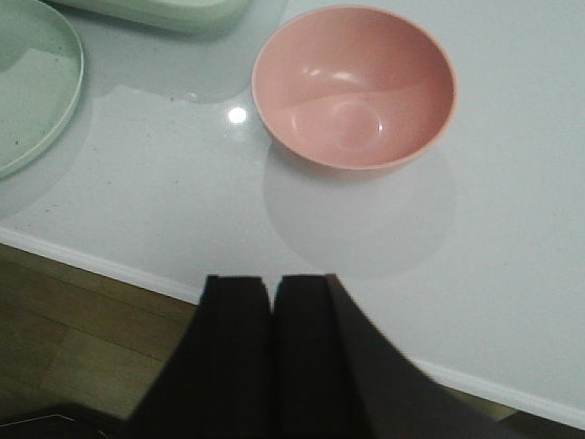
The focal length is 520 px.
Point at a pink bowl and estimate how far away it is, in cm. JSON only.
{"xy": [353, 84], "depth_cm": 39.2}
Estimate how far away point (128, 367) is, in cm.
106.8
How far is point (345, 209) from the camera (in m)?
0.362
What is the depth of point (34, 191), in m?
0.373
